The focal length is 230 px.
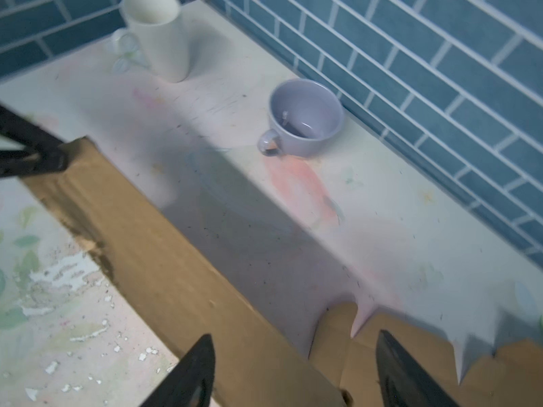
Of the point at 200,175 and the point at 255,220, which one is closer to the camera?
the point at 255,220

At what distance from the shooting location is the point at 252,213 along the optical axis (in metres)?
0.365

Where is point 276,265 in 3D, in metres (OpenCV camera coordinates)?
(0.009, 0.086, 0.334)

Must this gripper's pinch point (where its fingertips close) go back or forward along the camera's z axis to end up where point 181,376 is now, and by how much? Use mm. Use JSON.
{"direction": "back", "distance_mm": 20}

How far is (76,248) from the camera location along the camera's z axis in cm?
32.7

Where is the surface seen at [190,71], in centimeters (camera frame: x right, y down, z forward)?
(-15.4, -24.0, 47.7)

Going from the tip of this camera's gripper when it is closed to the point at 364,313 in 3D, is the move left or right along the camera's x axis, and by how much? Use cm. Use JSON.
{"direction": "right", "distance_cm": 12.7}

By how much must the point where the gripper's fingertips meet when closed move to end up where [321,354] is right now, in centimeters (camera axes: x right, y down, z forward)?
(5.7, 13.0, 19.4)

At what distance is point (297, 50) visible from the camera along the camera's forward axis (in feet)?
1.672

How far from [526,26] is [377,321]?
0.383m

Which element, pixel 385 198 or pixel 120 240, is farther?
pixel 385 198

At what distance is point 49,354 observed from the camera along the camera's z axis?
27.8 cm

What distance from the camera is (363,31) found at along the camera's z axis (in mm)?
387

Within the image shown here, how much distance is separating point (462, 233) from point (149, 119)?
1.902 feet

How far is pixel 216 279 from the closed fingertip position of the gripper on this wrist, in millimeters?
83

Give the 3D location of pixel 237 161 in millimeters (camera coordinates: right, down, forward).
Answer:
(-54, -65, 402)

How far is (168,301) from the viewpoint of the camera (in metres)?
0.149

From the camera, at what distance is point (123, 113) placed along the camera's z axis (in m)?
0.424

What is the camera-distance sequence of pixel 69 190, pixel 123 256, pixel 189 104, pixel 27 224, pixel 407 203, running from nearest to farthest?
pixel 123 256 → pixel 69 190 → pixel 27 224 → pixel 407 203 → pixel 189 104

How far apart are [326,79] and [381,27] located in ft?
0.478

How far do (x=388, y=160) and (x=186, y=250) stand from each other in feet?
1.318

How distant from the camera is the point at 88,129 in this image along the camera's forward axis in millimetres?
406

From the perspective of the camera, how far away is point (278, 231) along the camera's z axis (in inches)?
14.00

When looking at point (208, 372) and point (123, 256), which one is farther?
point (123, 256)

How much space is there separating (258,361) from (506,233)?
20.85 inches

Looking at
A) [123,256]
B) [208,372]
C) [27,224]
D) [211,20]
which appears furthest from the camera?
[211,20]

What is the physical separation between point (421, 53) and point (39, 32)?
0.670 metres
